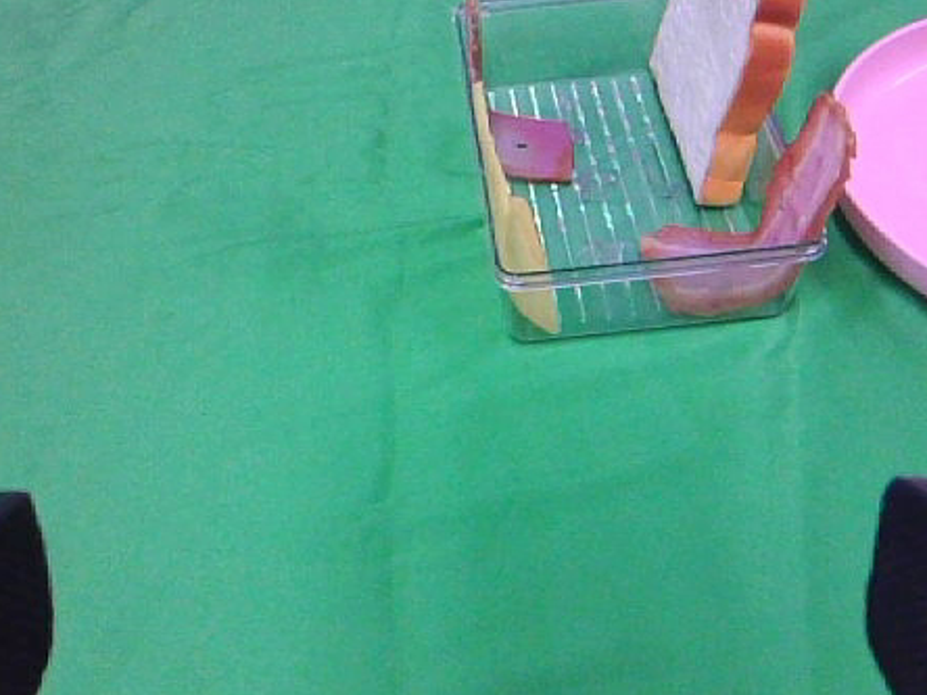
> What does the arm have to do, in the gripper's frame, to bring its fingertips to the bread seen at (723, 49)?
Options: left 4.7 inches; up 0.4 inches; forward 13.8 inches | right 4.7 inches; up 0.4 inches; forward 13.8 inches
right 4.7 inches; up 0.4 inches; forward 13.8 inches
